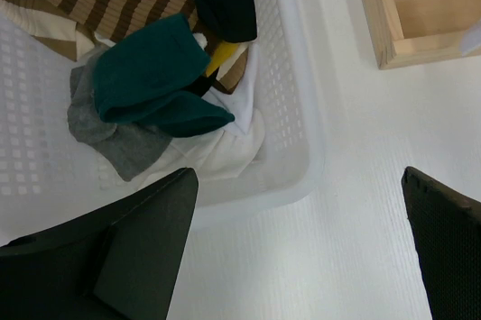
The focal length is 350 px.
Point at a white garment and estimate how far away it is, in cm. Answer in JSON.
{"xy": [219, 155], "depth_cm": 36.2}
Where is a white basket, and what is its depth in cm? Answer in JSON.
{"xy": [55, 179], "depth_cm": 31.9}
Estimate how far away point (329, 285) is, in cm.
36.7
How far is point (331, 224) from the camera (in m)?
0.378
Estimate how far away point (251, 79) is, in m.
0.370
